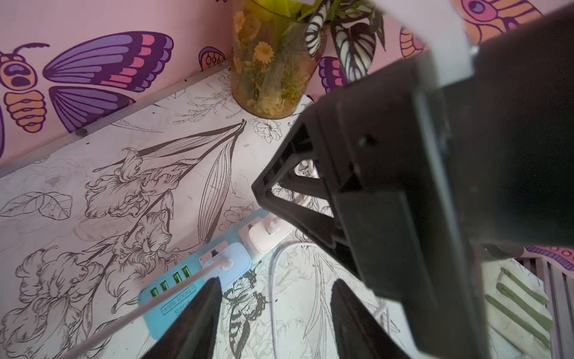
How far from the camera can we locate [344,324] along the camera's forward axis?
7.9cm

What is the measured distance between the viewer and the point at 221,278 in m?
0.182

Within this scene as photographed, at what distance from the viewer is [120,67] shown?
301 millimetres

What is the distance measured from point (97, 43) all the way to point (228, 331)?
37.3cm

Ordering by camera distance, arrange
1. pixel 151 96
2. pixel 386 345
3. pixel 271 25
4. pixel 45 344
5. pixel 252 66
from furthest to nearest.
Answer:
1. pixel 151 96
2. pixel 252 66
3. pixel 271 25
4. pixel 45 344
5. pixel 386 345

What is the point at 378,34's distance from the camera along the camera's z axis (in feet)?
0.766

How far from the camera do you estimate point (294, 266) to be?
271mm

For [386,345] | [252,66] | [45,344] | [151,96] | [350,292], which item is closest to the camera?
[386,345]

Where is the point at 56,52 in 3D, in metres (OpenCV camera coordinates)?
(-0.264, -0.137, 0.238)

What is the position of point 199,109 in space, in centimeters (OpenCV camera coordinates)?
(-13.9, -10.9, 35.4)

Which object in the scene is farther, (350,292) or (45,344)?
(45,344)

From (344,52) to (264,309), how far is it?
0.289 metres

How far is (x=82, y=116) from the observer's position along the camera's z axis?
297 mm

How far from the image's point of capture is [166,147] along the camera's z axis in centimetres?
30.3

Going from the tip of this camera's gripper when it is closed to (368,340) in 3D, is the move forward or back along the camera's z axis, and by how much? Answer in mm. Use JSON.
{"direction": "back", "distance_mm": 35}

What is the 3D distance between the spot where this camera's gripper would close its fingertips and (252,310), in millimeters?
173

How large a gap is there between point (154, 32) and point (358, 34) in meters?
0.299

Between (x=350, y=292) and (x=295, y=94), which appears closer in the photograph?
(x=350, y=292)

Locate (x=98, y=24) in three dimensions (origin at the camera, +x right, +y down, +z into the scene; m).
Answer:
(-0.227, -0.180, 0.253)

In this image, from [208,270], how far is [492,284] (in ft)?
1.448

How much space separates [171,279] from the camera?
0.204m

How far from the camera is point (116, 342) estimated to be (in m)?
0.194

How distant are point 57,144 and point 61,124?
0.031m

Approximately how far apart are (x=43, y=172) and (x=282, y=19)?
0.342 meters

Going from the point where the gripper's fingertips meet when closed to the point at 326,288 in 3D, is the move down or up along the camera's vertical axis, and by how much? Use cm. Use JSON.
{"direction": "down", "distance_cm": 9.0}

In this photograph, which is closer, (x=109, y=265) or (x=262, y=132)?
(x=109, y=265)

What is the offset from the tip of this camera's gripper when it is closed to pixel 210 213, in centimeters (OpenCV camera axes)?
(-9.3, -0.2, 17.9)
